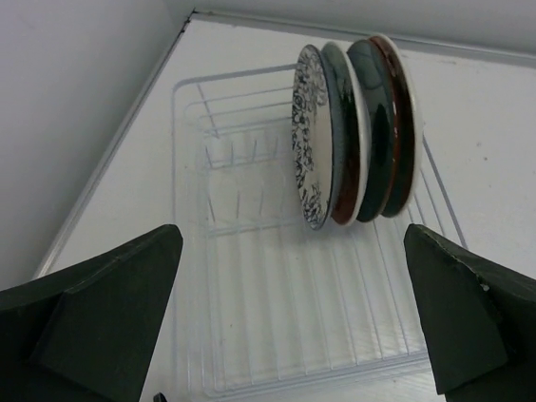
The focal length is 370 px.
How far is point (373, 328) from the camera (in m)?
0.45
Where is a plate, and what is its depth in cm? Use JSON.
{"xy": [357, 133], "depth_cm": 35.0}
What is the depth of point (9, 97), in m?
0.48
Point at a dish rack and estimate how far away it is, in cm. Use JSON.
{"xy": [286, 306], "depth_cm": 46.2}
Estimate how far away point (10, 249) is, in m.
0.51
